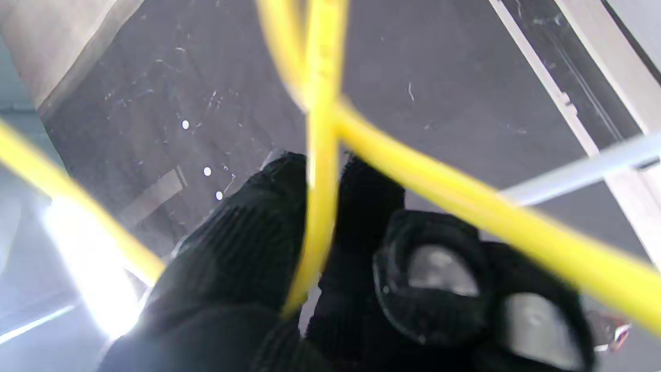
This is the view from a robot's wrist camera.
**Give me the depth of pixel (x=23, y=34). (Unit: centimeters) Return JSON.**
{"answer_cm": 86.6}

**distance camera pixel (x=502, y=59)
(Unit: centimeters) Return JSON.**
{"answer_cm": 43.9}

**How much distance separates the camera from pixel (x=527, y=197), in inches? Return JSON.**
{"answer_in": 18.0}

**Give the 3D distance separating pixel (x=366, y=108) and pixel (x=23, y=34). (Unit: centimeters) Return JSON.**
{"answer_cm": 102.6}

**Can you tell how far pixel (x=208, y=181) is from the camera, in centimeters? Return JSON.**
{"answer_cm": 68.7}

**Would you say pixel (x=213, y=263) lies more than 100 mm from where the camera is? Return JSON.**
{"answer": false}

